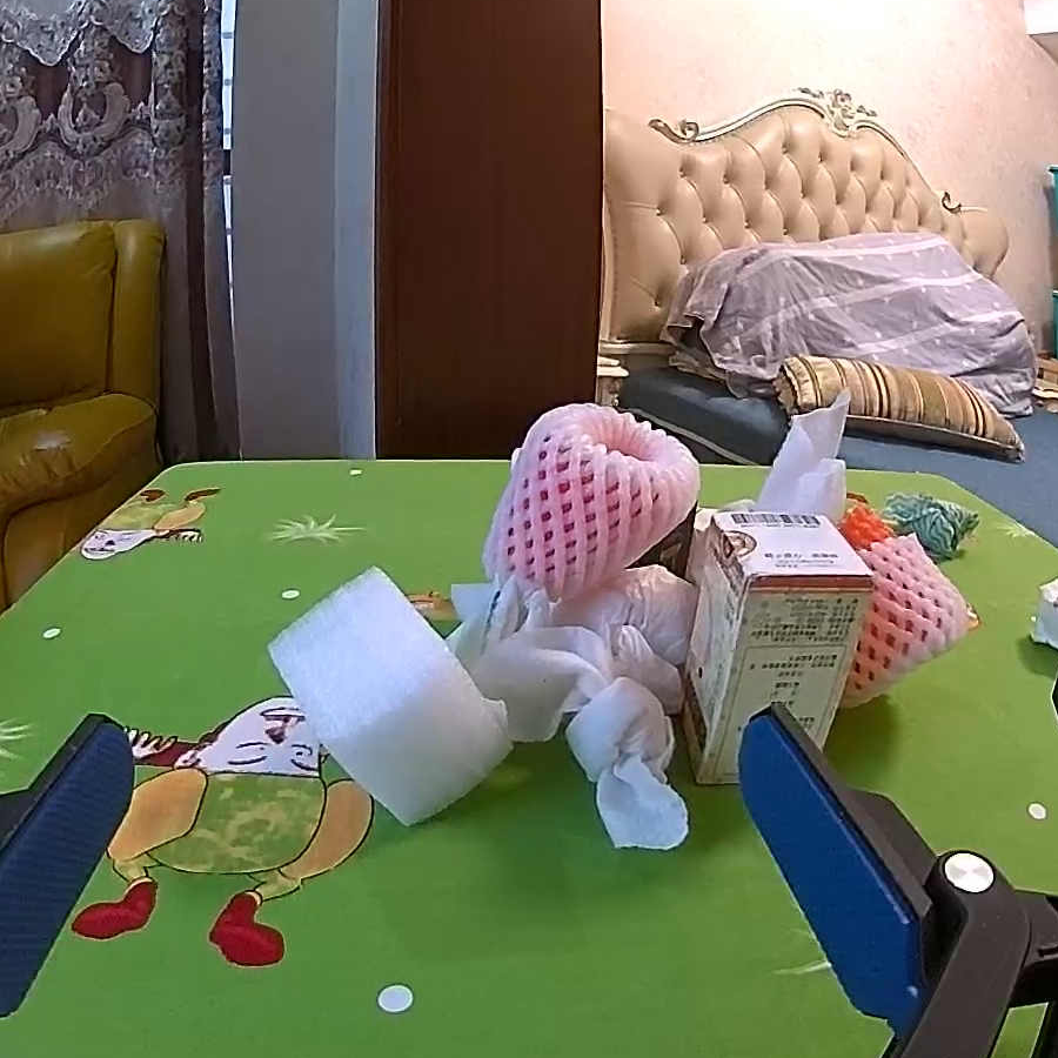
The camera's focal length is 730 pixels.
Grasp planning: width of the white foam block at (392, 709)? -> I'd say 5.3 cm.
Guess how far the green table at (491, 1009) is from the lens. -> Looks like 17.7 cm.
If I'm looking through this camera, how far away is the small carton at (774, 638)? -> Depth: 23.1 cm.
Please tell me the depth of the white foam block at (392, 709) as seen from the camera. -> I'd say 22.5 cm.
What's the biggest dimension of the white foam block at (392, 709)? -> Estimated 8.5 cm.
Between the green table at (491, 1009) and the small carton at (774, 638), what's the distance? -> I get 15.3 cm.
